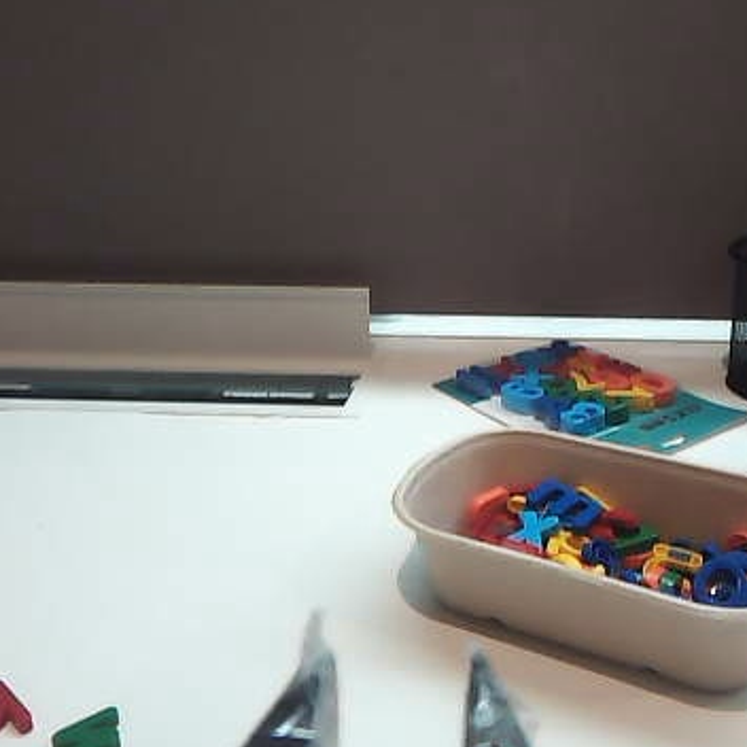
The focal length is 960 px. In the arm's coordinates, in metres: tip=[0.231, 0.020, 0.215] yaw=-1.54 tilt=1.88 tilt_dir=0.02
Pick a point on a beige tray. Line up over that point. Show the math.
Beige tray: at (612, 616)
Where the gripper would land: below the picture
Gap right in the picture ≈ 0.052 m
Gap up in the picture ≈ 0.255 m
Picture right, in the arm's axes = (cos(yaw), sin(yaw)) = (cos(-1.54), sin(-1.54)) = (0.031, -1.000)
Picture up, in the arm's axes = (-sin(yaw), cos(yaw)) = (1.000, 0.031)
Move = gap right · picture right + gap up · picture up = 0.052 · (0.031, -1.000) + 0.255 · (1.000, 0.031) = (0.257, -0.044) m
New position = tip + move = (0.231, 0.020) + (0.257, -0.044) = (0.488, -0.024) m
Length of the move = √(0.257² + (-0.044)²) = 0.261 m
Lined up before the move (within 0.02 m)? 0.261 ≥ 0.02, so no
